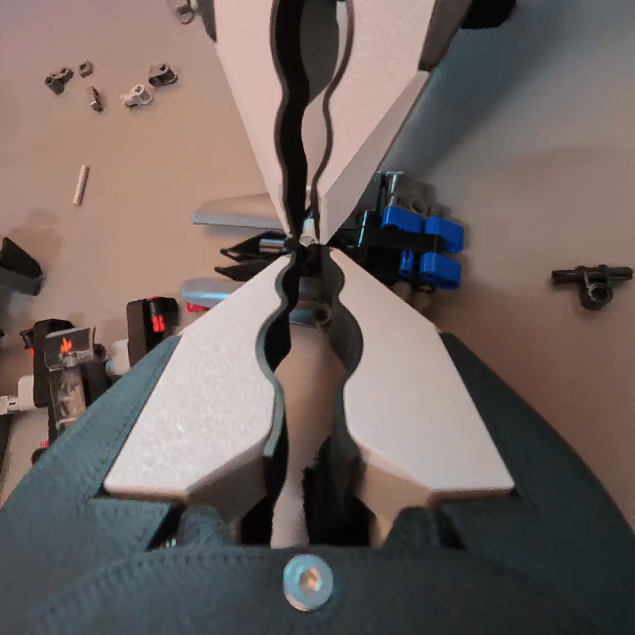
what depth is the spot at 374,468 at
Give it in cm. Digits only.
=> 6.9
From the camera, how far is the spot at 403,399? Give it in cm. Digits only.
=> 7.9
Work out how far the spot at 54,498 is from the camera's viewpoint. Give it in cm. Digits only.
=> 6.3
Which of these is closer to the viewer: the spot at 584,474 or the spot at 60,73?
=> spot at 584,474
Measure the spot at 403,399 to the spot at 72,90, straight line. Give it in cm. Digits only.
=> 28.1
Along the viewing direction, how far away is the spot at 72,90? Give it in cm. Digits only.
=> 24.3
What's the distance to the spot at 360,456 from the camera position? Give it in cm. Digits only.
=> 7.0
